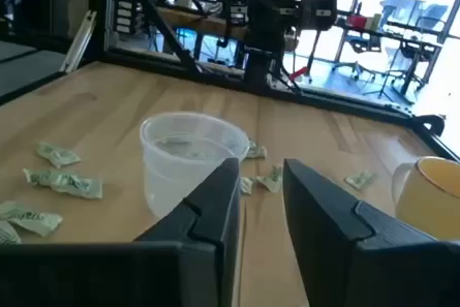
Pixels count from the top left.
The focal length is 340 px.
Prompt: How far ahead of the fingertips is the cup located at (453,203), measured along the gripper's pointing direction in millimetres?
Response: 143

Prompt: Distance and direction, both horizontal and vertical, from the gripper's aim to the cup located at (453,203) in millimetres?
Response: right: 171, down: 109

